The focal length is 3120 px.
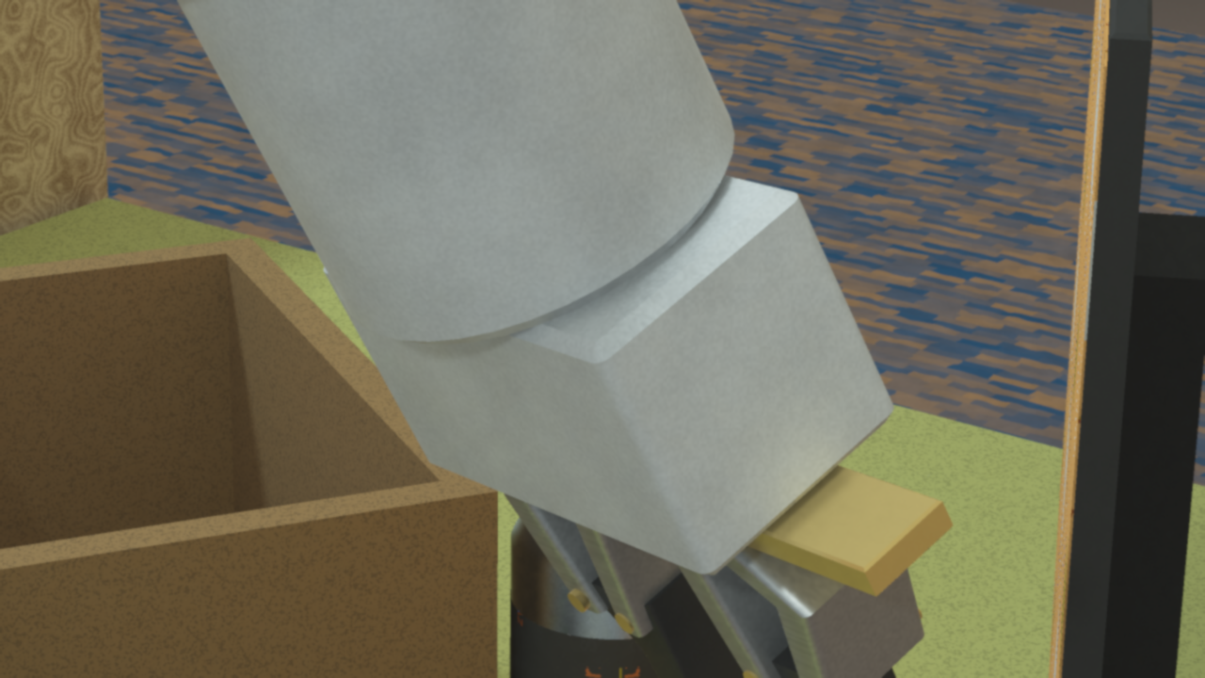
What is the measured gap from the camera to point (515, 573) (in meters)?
1.005

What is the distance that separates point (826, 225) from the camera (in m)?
4.512

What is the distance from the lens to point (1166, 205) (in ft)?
15.156

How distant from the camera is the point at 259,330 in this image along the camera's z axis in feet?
3.791

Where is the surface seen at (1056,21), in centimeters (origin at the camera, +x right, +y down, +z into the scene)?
(81.5, -57.0, 559.4)

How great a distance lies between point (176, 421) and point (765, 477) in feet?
2.375

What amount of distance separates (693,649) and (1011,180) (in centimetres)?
420.4

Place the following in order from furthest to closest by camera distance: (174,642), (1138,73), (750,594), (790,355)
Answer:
1. (174,642)
2. (1138,73)
3. (750,594)
4. (790,355)

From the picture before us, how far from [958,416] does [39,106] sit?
2.244 m

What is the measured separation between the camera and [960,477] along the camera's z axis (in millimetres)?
1422

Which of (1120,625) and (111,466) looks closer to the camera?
(1120,625)

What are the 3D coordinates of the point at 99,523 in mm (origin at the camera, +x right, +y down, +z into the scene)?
(-194, 71, 1201)

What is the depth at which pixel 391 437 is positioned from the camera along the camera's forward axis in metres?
1.026

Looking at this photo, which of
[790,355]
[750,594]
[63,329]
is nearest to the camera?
[790,355]

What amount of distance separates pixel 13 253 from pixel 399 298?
1232 mm

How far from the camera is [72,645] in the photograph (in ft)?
3.075

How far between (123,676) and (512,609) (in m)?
0.134

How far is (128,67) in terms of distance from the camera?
5227 mm

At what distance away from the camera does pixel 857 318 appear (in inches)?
163.52

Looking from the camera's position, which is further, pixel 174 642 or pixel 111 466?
pixel 111 466

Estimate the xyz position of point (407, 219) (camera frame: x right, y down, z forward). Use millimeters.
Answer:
(-30, -18, 479)

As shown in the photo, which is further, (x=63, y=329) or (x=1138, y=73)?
(x=63, y=329)

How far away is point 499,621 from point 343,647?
305 mm
